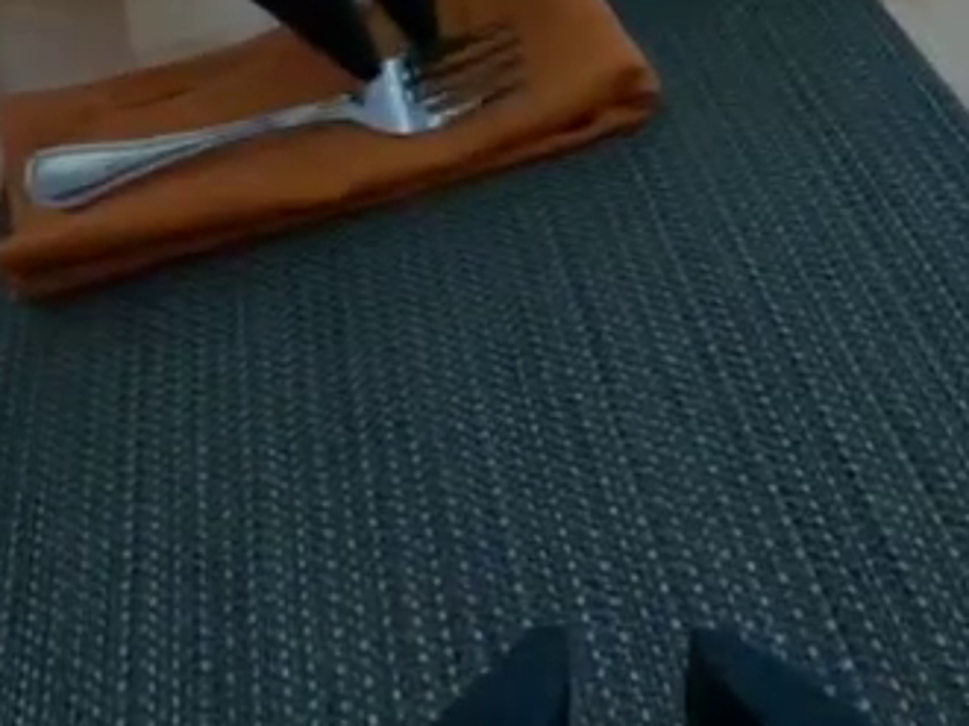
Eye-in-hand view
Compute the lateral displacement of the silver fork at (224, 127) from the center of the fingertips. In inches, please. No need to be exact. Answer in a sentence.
The side-to-side move that centers the gripper on the silver fork at (224, 127) is 5 inches left.
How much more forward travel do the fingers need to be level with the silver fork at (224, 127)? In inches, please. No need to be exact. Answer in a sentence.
Depth-wise, along the approach, the silver fork at (224, 127) lies in front of the fingers by 12 inches.
